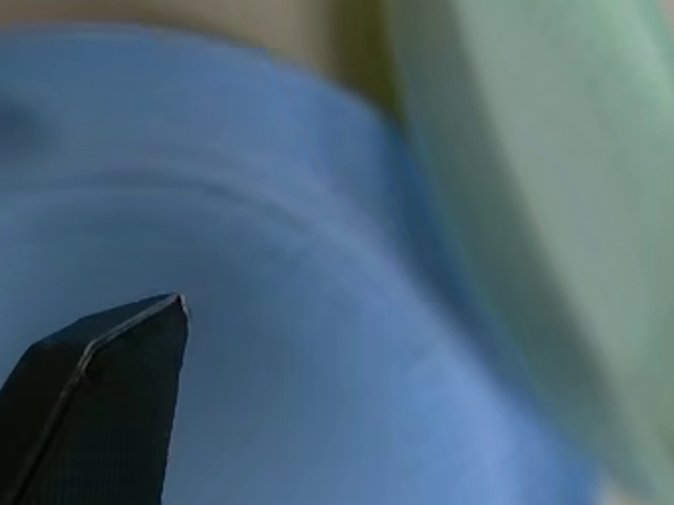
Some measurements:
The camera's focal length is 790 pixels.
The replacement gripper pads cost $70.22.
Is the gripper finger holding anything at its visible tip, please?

No, nothing is visible at its tip.

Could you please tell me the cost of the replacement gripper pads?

$70.22

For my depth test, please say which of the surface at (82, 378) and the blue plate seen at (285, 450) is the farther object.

blue plate seen at (285, 450)

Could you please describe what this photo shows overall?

A close, blurry view shows a large round blue item, like a plate or shallow dish, with a pale green item at the right. A dark, pointed gripper finger reaches in from the lower left. A beige surface is partly visible at the top.

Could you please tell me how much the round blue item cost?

The photo can't show its price.

